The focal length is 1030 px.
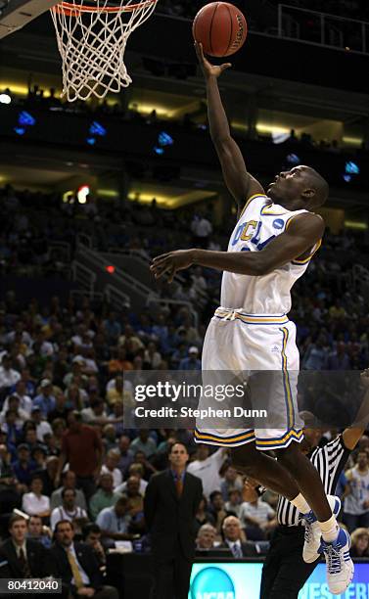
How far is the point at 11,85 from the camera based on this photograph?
85.7 ft

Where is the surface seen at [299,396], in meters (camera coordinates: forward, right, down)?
(8.20, 0.92, 0.77)

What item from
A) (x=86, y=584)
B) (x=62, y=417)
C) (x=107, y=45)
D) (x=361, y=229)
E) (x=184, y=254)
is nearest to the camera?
(x=184, y=254)

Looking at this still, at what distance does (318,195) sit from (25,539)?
4.53m

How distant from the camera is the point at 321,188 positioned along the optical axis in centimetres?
544

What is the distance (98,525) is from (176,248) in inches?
530

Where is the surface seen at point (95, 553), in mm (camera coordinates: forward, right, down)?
(9094, -786, 2241)

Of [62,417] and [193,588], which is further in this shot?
[62,417]

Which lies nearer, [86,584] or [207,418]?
[207,418]

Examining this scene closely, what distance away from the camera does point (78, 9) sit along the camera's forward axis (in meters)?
6.68

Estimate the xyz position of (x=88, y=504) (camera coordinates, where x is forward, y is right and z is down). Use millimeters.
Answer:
(10805, -1005, 2149)

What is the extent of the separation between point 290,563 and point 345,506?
5.68m

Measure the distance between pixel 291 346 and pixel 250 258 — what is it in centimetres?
58

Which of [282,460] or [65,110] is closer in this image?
[282,460]

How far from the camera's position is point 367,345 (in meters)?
18.1

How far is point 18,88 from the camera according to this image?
1033 inches

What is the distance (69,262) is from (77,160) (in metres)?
6.48

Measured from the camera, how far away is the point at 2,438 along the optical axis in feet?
35.8

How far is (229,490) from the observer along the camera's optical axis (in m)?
11.2

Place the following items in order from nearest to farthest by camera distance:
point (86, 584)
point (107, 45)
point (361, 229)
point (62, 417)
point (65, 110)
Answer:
point (107, 45) → point (86, 584) → point (62, 417) → point (65, 110) → point (361, 229)

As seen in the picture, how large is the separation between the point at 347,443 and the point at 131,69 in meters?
19.3

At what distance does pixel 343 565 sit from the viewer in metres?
5.17

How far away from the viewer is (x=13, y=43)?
23.0 meters
